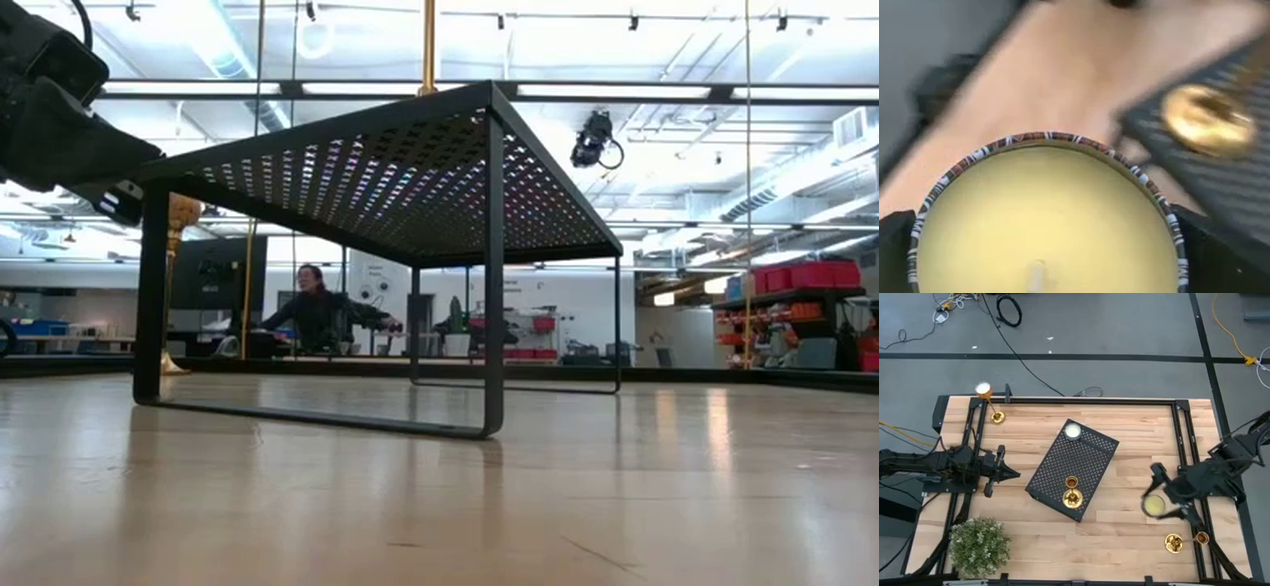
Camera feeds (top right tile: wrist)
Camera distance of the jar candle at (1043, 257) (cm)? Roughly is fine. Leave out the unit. 10
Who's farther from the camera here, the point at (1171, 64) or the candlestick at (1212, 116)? point at (1171, 64)
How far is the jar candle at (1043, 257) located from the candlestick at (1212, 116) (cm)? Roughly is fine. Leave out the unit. 27
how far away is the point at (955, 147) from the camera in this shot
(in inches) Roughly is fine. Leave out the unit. 18
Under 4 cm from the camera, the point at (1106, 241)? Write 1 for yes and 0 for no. 0
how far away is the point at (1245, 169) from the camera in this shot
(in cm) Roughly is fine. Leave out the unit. 34
